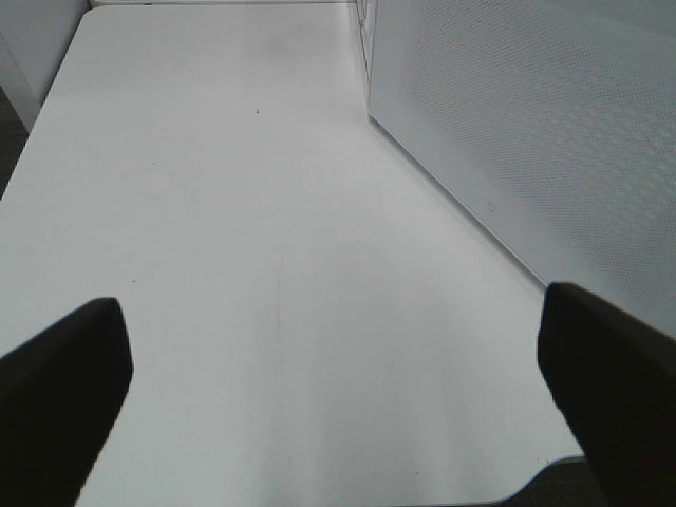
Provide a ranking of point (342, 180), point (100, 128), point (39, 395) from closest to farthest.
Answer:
point (39, 395), point (342, 180), point (100, 128)

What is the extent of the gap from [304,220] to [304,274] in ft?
0.186

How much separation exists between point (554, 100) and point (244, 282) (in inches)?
10.12

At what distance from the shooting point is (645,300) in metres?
0.316

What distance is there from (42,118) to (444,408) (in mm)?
477

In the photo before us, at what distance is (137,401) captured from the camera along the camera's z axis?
356 millimetres

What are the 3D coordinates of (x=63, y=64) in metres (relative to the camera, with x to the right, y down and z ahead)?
(-0.307, -0.187, 0.595)

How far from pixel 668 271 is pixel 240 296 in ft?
0.938

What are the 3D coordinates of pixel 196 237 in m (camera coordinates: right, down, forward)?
(-0.118, 0.006, 0.444)

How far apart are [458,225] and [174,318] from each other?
247mm

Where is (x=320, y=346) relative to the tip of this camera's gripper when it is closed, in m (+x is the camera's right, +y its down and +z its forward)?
(-0.011, 0.054, 0.261)

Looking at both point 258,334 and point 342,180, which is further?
point 342,180

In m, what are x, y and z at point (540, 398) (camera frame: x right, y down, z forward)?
(0.139, 0.115, 0.359)

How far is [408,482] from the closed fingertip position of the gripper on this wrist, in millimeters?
244

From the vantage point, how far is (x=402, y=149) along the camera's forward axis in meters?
0.513

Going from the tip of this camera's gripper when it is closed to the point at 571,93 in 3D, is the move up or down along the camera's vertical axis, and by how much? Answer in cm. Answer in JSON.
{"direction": "up", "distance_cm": 11.2}

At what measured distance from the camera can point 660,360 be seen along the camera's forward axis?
8.6cm

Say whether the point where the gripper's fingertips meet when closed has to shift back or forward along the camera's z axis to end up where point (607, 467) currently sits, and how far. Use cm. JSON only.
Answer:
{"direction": "back", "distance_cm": 2.0}

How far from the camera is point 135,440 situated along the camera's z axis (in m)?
0.341

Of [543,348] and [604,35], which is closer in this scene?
[543,348]

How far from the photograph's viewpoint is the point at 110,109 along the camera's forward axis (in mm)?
548

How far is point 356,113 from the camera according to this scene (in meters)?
0.547

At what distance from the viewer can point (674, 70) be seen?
9.86 inches

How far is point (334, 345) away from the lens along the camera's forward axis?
0.382 metres

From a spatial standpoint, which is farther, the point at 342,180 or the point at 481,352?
the point at 342,180

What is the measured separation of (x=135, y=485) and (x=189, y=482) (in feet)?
0.107

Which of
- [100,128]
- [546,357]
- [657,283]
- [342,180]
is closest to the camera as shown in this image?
[546,357]
